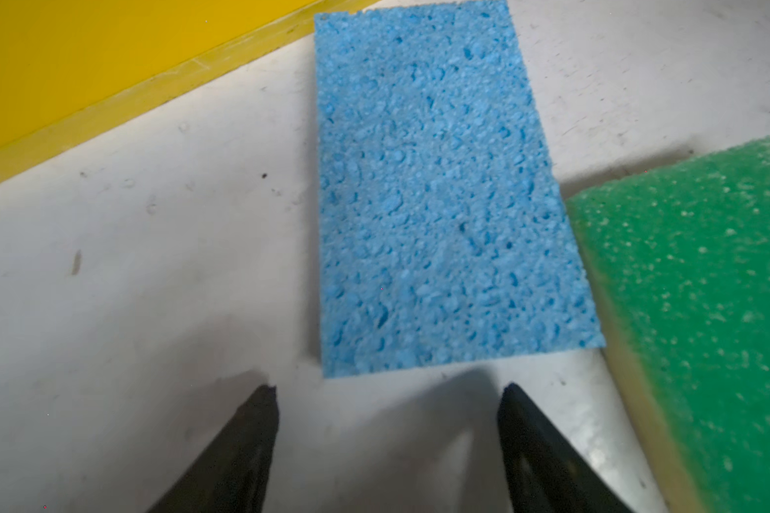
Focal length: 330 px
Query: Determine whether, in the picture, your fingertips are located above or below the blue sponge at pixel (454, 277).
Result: The fingertips appear below the blue sponge at pixel (454, 277) in the picture.
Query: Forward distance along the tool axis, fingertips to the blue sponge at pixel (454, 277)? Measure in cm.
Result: 1.5cm ahead.
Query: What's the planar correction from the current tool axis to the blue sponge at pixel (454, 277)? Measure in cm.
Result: Shift 2.1cm right and 2.9cm up.
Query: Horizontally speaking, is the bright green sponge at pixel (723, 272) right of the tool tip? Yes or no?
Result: yes
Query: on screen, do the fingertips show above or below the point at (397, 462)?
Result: In the shot, the fingertips are above the point at (397, 462).
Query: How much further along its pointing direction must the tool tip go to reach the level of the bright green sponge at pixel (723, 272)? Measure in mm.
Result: Estimated 10mm.
